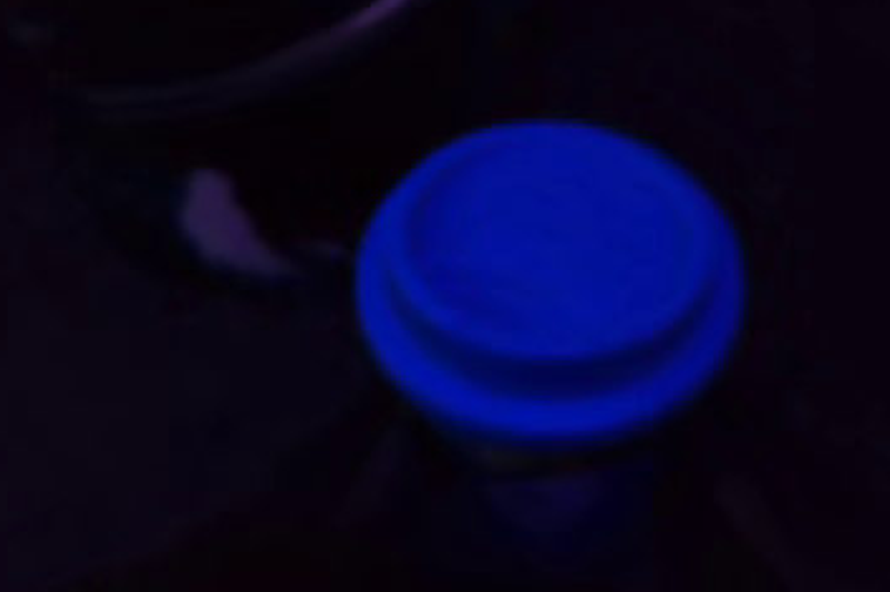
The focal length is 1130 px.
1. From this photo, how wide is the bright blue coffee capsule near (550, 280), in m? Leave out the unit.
0.036
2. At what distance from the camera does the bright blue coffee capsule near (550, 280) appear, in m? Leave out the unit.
0.104
